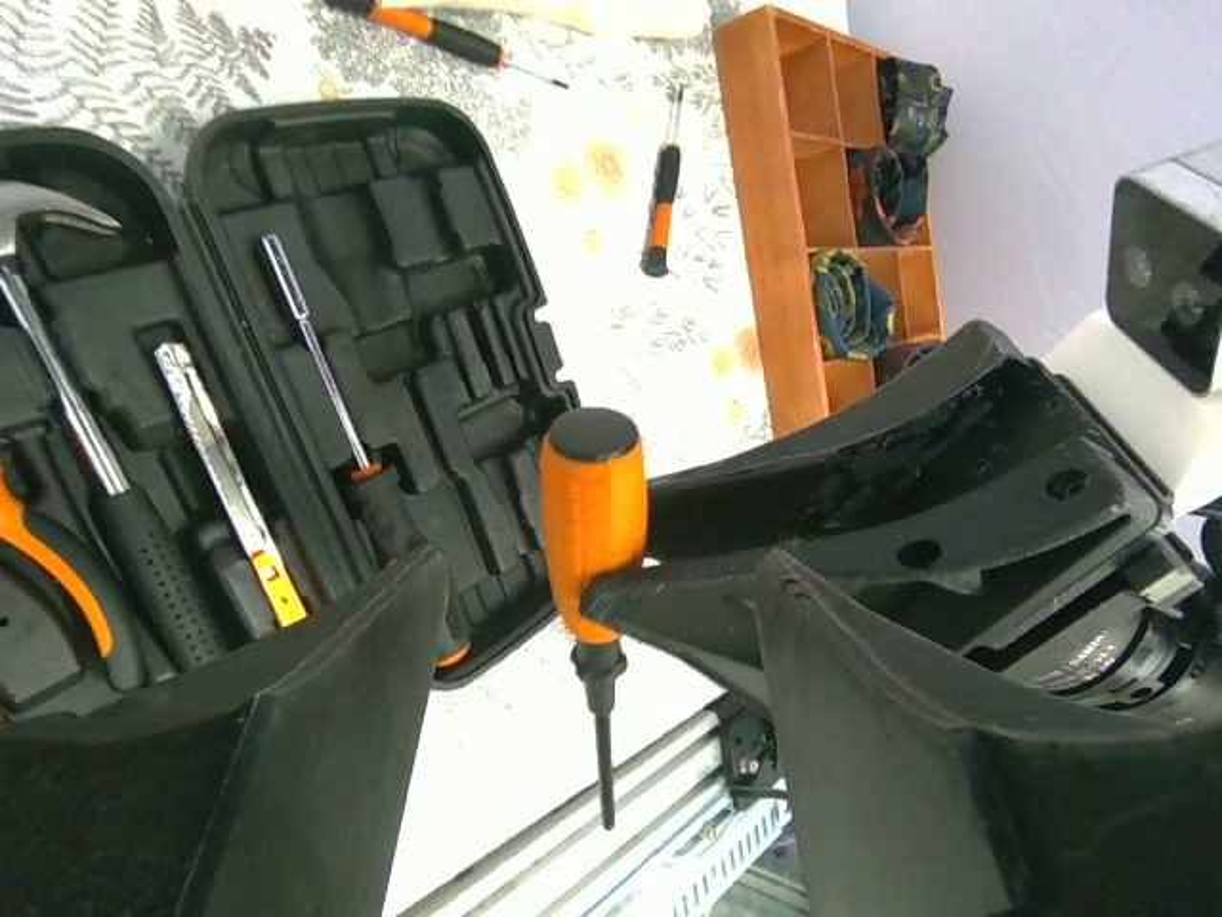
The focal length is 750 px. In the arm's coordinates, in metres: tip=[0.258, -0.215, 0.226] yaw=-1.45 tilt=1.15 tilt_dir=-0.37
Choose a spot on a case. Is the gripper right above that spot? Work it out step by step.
Case: pixel (384, 199)
Spot straight below the gripper: (241, 537)
Offset right in the picture ≈ 0.055 m
Offset up in the picture ≈ 0.147 m
Picture right, in the arm's axes = (cos(yaw), sin(yaw)) = (cos(-1.45), sin(-1.45)) = (0.121, -0.993)
Picture up, in the arm's axes = (-sin(yaw), cos(yaw)) = (0.993, 0.121)
Move = offset right * picture right + offset up * picture up = 0.055 * (0.121, -0.993) + 0.147 * (0.993, 0.121) = (0.153, -0.037) m
New position = tip + move = (0.258, -0.215) + (0.153, -0.037) = (0.411, -0.252) m
Distance to move = sqrt(0.153^2 + (-0.037)^2) = 0.157 m
Lined up (within 0.02 m)? 0.157 >= 0.02, so no
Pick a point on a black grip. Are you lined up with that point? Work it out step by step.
Black grip: pixel (149, 562)
Spot straight below the gripper: (241, 537)
Offset right in the picture ≈ -0.028 m
Offset up in the picture ≈ -0.008 m
Picture right, in the arm's axes = (cos(yaw), sin(yaw)) = (cos(-1.45), sin(-1.45)) = (0.121, -0.993)
Picture up, in the arm's axes = (-sin(yaw), cos(yaw)) = (0.993, 0.121)
Move = offset right * picture right + offset up * picture up = -0.028 * (0.121, -0.993) + (-0.008) * (0.993, 0.121) = (-0.011, 0.027) m
New position = tip + move = (0.258, -0.215) + (-0.011, 0.027) = (0.247, -0.188) m
Distance to move = sqrt((-0.011)^2 + 0.027^2) = 0.029 m
Lined up (within 0.02 m)? 0.029 >= 0.02, so no
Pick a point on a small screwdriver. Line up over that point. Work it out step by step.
Small screwdriver: pixel (447, 37)
Spot straight below the gripper: (241, 537)
Offset right in the picture ≈ 0.095 m
Offset up in the picture ≈ 0.248 m
Picture right, in the arm's axes = (cos(yaw), sin(yaw)) = (cos(-1.45), sin(-1.45)) = (0.121, -0.993)
Picture up, in the arm's axes = (-sin(yaw), cos(yaw)) = (0.993, 0.121)
Move = offset right * picture right + offset up * picture up = 0.095 * (0.121, -0.993) + 0.248 * (0.993, 0.121) = (0.258, -0.064) m
New position = tip + move = (0.258, -0.215) + (0.258, -0.064) = (0.516, -0.279) m
Distance to move = sqrt(0.258^2 + (-0.064)^2) = 0.266 m
Lined up before moving (within 0.02 m)? 0.266 >= 0.02, so no
